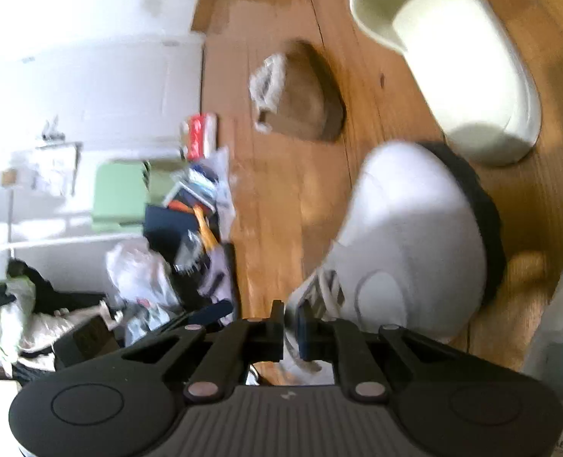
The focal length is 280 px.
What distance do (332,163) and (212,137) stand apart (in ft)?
2.586

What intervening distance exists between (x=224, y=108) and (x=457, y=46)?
905 mm

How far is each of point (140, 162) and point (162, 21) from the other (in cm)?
98.2

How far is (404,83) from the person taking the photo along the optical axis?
238 millimetres

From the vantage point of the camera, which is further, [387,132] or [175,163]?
[175,163]

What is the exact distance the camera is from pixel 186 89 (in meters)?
1.461

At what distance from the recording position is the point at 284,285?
0.525 m

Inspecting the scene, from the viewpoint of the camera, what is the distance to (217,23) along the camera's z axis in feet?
3.780

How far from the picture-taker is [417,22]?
177 mm

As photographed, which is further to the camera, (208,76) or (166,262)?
(208,76)

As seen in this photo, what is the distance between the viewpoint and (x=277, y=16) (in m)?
0.504

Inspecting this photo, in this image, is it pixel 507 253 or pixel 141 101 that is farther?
pixel 141 101

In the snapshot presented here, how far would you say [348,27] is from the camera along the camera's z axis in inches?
11.96

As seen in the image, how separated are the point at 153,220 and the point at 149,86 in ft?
2.866

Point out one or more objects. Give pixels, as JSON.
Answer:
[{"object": "white sneaker", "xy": [411, 243]}]

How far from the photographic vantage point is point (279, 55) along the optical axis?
0.322 meters

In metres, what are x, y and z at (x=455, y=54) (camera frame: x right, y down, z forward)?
(0.130, -0.133, 0.154)

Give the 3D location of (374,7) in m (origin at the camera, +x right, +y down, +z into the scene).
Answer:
(0.082, -0.200, 0.188)
